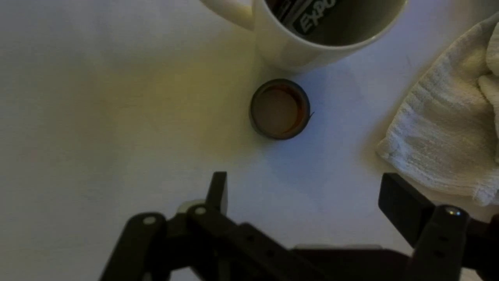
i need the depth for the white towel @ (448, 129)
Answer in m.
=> 0.251 metres
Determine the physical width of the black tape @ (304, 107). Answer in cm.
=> 4.7 centimetres
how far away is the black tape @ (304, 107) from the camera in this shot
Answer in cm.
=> 22.2 centimetres
